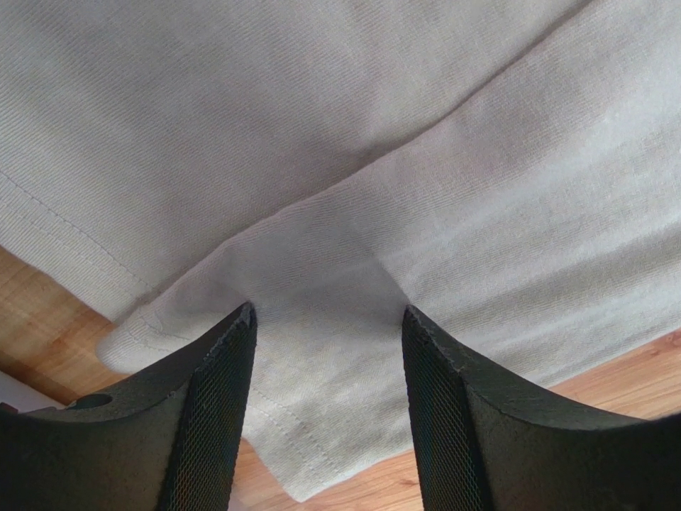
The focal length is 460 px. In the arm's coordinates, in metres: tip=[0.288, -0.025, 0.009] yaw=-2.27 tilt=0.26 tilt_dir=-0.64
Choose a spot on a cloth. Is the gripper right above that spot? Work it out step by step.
Cloth: pixel (467, 160)
Going straight down, the gripper lands at: (328, 314)
Error right in the image: about 0.035 m
Error up in the image: about 0.054 m
Image right, in the arm's axes = (cos(yaw), sin(yaw)) = (cos(-2.27), sin(-2.27)) = (-0.644, -0.765)
Image up, in the arm's axes = (-sin(yaw), cos(yaw)) = (0.765, -0.644)
Move = error right * image right + error up * image up = 0.035 * (-0.644, -0.765) + 0.054 * (0.765, -0.644) = (0.019, -0.062) m
Goal = tip + move = (0.288, -0.025) + (0.019, -0.062) = (0.307, -0.087) m
Length of the move = sqrt(0.019^2 + (-0.062)^2) = 0.065 m
Lined up (within 0.02 m)? 0.065 >= 0.02, so no
